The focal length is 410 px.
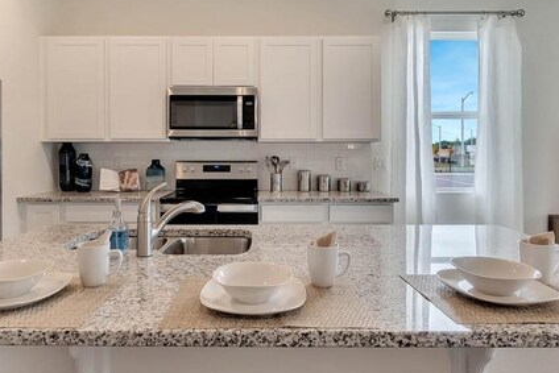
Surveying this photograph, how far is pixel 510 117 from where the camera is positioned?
11.8ft

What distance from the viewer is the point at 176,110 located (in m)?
3.26

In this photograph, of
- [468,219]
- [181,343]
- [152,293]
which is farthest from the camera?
[468,219]

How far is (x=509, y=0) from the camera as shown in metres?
3.67

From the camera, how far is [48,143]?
3.42 m

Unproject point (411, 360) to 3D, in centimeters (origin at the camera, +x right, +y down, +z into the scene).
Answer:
(36, 47, 116)

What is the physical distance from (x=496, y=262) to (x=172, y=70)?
288 cm

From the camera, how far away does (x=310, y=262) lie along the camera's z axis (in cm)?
109

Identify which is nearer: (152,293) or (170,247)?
(152,293)

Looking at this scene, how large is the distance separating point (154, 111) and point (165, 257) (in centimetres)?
222

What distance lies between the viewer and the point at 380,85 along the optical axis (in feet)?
11.0

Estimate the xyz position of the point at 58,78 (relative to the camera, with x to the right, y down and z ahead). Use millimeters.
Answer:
(-1835, -898, 3261)

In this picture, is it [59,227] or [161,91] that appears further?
[161,91]

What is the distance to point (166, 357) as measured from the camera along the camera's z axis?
113 centimetres

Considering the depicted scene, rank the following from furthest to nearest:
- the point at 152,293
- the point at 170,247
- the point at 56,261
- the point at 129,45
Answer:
the point at 129,45 > the point at 170,247 > the point at 56,261 > the point at 152,293

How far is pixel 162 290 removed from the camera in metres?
1.06

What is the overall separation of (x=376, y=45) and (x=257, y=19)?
3.57ft

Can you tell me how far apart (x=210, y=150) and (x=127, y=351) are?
2.68 metres

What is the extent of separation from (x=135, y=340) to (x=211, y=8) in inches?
132

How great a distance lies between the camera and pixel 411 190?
366 centimetres

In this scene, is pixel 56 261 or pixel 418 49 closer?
pixel 56 261

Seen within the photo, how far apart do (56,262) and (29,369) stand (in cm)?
31

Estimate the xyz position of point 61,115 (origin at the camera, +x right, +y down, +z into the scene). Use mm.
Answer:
(-1820, -595, 3296)
